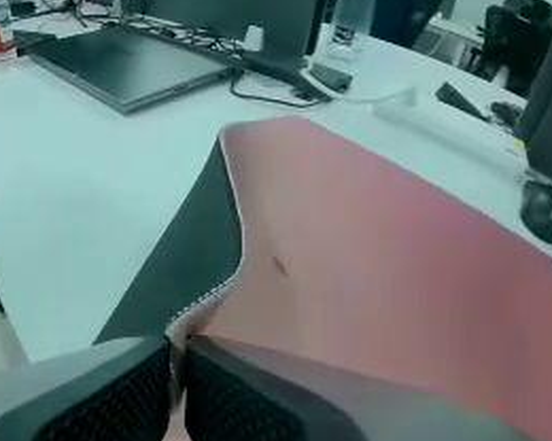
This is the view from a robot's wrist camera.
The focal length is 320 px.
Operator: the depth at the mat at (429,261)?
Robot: about 272 millimetres
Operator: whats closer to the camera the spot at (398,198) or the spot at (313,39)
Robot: the spot at (398,198)
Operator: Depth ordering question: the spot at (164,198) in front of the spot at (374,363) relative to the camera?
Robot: no
